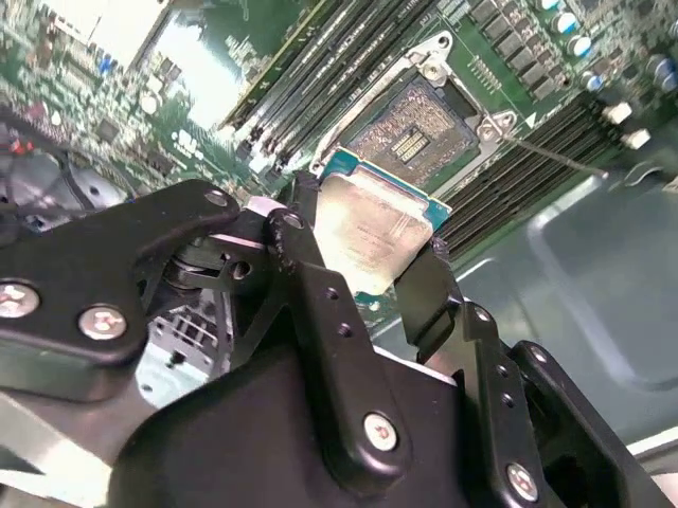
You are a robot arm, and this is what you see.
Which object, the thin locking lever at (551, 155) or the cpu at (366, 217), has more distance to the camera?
thin locking lever
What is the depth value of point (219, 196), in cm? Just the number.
10.5
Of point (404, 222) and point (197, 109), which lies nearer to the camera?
point (404, 222)
